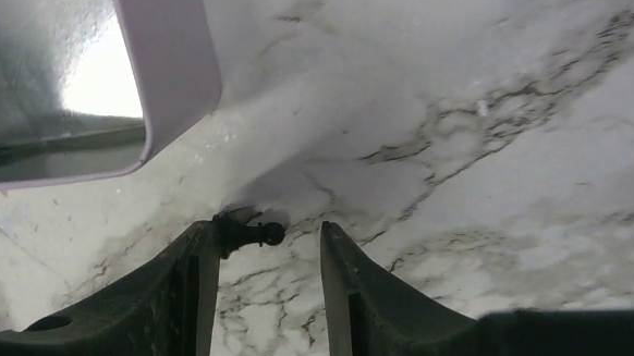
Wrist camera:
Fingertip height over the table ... 0.015 metres.
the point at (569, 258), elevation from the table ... 0.000 metres.
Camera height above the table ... 0.144 metres.
